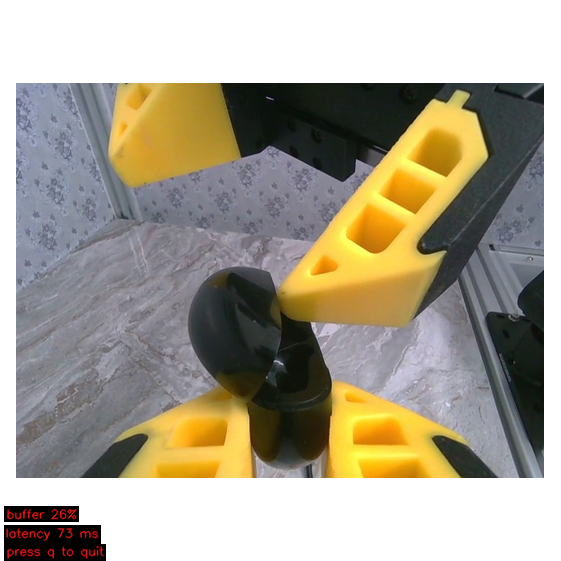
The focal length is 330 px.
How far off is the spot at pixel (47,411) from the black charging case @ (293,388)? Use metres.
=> roughly 0.411 m
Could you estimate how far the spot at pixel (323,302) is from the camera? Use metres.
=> Estimated at 0.081 m.
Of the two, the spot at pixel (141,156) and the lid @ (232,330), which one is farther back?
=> The spot at pixel (141,156) is farther.
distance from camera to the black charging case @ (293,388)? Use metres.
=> The camera is 0.076 m from the black charging case @ (293,388).
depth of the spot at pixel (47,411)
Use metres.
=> Maybe 0.365 m.
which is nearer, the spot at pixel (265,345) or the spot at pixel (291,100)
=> That would be the spot at pixel (265,345).
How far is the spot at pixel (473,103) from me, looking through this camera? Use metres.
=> Somewhere near 0.074 m.
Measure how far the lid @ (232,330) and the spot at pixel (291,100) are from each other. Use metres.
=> The distance is about 0.125 m.
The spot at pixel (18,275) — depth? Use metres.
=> That's 0.552 m.
